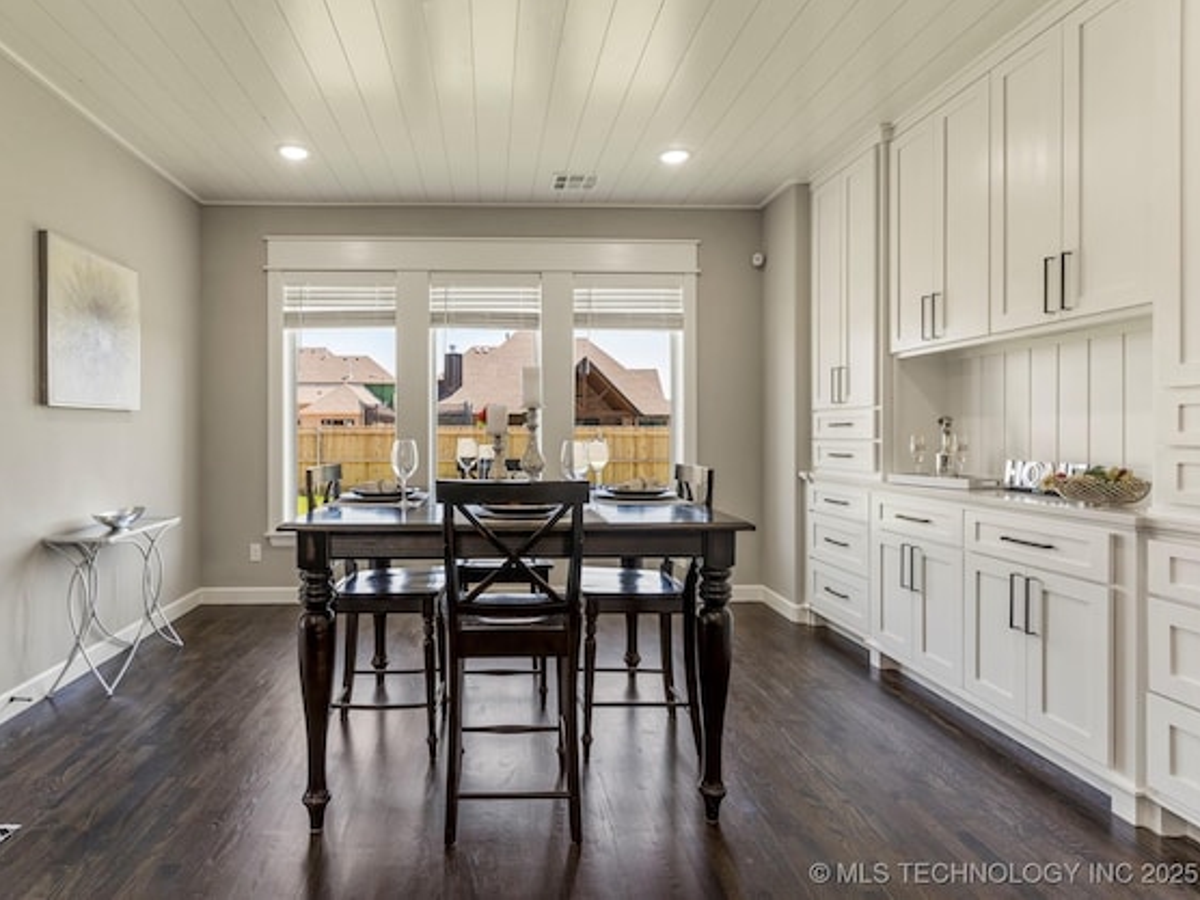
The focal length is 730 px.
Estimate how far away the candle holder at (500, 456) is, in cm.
275.8
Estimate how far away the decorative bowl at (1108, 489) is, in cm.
231.8
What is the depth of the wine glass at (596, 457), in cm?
290.2
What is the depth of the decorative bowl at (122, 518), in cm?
335.4
